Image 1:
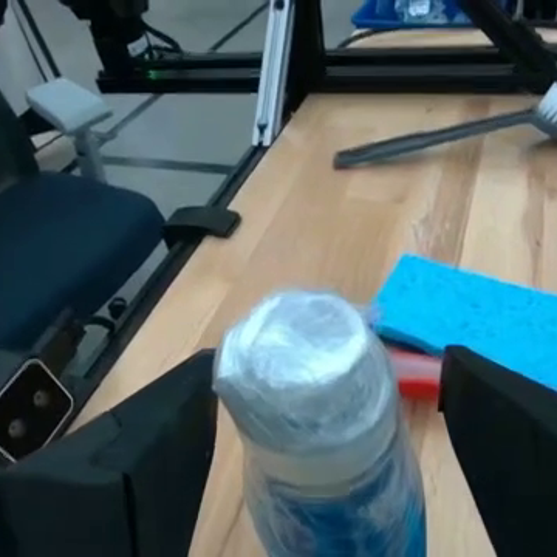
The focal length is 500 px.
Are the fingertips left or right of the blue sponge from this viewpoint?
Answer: left
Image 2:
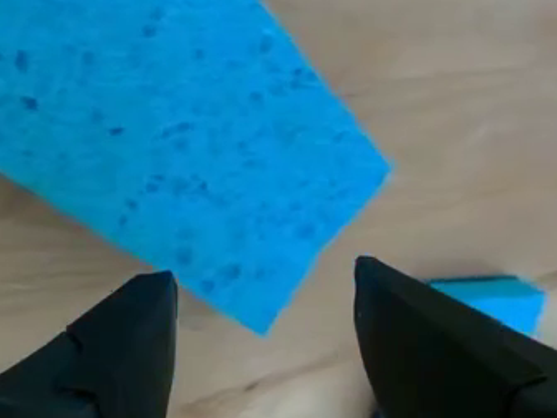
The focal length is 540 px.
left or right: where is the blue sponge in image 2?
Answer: left
